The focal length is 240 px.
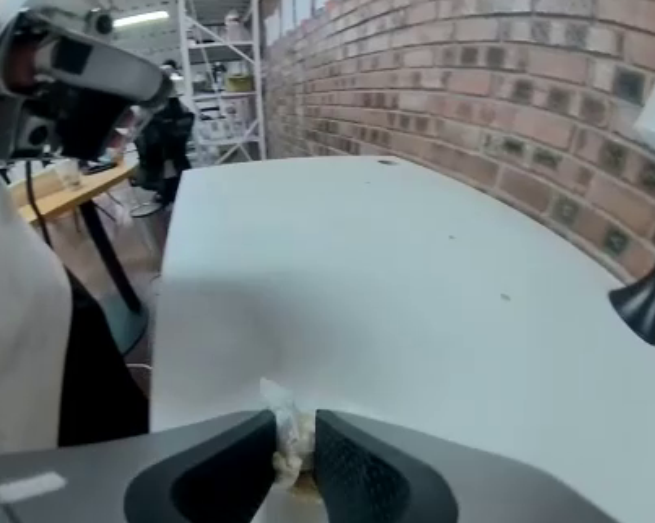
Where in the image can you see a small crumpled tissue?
(286, 414)

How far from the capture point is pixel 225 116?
2.013 m

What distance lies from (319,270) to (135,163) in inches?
39.15

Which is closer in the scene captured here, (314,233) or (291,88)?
(314,233)

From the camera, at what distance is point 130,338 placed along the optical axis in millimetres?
955

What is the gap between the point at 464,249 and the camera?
283mm

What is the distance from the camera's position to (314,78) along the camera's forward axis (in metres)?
1.093

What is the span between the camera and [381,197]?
1.329ft

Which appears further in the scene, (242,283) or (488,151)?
(488,151)

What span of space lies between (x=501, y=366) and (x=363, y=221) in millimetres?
224

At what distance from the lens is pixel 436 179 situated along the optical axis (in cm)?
55.5

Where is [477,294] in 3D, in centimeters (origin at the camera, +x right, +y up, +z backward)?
(13.9, -2.8, -21.3)

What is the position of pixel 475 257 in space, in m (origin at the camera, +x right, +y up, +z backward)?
(0.172, 0.008, -0.270)

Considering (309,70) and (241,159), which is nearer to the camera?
(309,70)

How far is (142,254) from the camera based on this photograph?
1.572 metres

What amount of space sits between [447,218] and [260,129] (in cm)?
220.6

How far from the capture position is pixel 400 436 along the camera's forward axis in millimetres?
72

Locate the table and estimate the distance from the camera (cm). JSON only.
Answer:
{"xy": [389, 272], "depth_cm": 23.0}

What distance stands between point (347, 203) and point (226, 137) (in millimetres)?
2247
